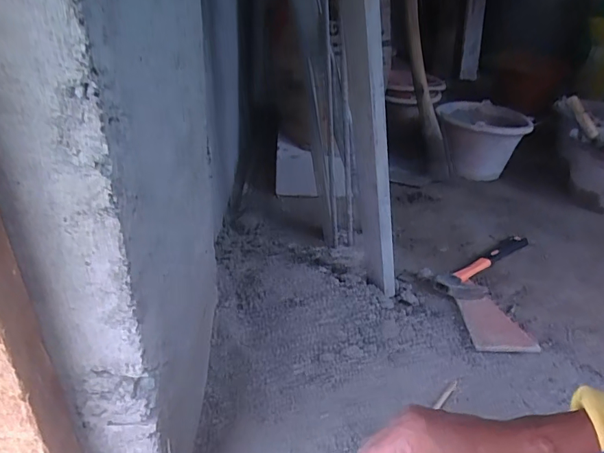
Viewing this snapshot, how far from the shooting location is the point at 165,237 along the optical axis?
14.69 inches

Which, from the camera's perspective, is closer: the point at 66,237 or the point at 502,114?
the point at 66,237

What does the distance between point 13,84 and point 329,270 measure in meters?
0.60

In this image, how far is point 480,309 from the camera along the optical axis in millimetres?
767

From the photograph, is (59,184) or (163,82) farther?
(163,82)

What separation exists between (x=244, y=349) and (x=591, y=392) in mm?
431

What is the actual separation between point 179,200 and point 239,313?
303mm

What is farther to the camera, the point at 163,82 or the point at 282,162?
the point at 282,162

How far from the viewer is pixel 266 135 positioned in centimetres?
117.8

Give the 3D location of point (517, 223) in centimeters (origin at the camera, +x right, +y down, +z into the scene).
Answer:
(50.1, -0.7, 103.8)

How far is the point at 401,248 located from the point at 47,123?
2.526 ft

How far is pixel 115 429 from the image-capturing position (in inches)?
15.21

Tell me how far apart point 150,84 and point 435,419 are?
323 millimetres

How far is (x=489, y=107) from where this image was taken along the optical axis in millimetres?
1285

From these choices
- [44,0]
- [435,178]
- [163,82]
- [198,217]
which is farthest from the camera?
[435,178]

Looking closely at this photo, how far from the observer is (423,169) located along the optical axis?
1202 millimetres

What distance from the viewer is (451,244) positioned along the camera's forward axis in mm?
963

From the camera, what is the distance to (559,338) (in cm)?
73.1

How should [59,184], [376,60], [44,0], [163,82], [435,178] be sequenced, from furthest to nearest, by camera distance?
1. [435,178]
2. [376,60]
3. [163,82]
4. [59,184]
5. [44,0]

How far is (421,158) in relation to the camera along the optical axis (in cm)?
120.2

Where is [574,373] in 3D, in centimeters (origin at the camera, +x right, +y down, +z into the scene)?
(41.3, 22.3, 67.0)

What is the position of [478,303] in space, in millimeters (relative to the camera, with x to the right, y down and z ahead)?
(304, 133, 774)

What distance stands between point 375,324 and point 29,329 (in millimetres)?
481
